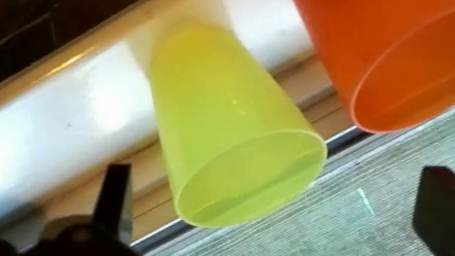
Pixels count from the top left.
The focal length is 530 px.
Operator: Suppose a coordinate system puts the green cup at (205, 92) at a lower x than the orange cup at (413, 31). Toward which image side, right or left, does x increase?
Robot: right
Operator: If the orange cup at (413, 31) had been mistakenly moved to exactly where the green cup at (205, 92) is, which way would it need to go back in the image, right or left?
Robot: right
